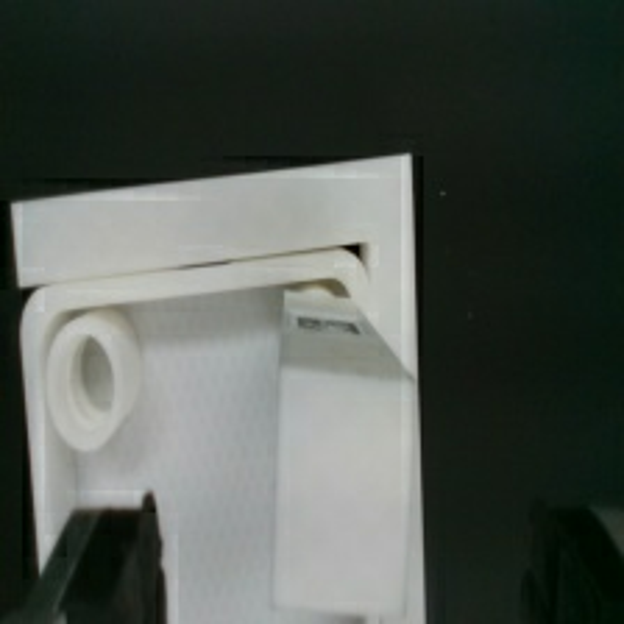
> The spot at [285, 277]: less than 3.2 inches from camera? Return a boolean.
False
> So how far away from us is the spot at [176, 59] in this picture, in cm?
21.3
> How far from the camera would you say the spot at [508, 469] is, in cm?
23.4
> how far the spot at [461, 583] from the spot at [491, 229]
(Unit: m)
0.107
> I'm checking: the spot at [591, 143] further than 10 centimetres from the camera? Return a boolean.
True
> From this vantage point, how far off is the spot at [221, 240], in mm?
192
